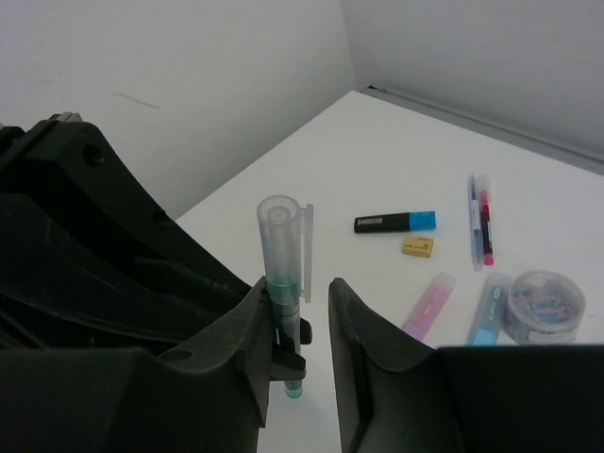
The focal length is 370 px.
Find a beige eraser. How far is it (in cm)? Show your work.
Location: (416, 245)
Endpoints: (404, 243), (431, 248)
Span in the image = sqrt((431 - 404)^2 + (248 - 243)^2) = 27 px
True span: about 3.2 cm
Distance from the camera = focal length * true span / span in the image = 370 * 3.2 / 27 = 43.9 cm
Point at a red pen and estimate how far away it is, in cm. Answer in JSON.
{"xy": [483, 184], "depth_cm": 49.2}
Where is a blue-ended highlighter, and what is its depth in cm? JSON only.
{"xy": [487, 325], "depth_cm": 36.5}
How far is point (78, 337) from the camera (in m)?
0.123
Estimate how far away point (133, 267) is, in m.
0.136
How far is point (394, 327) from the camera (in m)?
0.093
